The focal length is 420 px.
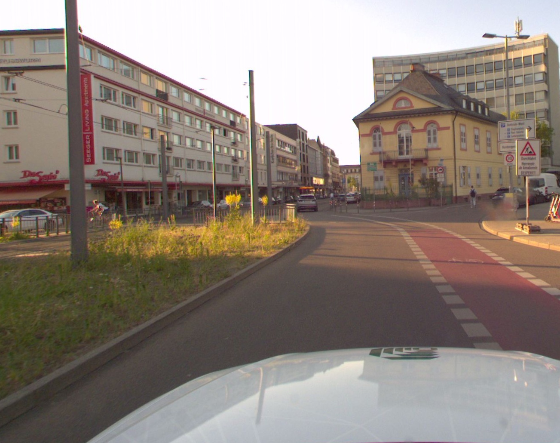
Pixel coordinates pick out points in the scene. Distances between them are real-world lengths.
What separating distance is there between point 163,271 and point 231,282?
6.85 ft

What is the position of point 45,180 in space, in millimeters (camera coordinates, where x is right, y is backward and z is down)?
(-17250, -38902, -3370)

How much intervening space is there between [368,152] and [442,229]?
25754mm

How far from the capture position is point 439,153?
37260 mm

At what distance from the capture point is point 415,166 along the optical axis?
38577 millimetres

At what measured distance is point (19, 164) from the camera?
136ft

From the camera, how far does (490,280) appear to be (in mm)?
6861

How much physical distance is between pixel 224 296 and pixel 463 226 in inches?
535

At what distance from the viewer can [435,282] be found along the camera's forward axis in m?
6.94

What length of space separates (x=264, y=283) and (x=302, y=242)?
18.7ft

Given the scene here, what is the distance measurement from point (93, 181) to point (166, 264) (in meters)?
35.9

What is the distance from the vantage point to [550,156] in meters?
62.5

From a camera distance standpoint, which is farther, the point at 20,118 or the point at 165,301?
the point at 20,118

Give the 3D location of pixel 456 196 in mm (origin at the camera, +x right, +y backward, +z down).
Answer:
(16797, -37100, -2210)

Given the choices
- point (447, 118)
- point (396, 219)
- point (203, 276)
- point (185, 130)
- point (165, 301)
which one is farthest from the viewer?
point (185, 130)

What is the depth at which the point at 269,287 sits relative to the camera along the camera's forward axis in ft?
24.6

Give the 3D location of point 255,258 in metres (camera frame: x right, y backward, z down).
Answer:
(-0.43, -10.06, 0.82)

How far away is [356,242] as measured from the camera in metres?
13.5

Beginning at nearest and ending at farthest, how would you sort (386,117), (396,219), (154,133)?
(396,219)
(386,117)
(154,133)

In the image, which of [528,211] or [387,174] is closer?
[528,211]

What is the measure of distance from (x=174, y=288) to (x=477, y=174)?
40299 millimetres

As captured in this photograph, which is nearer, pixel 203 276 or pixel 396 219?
pixel 203 276

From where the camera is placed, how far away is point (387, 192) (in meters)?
38.0
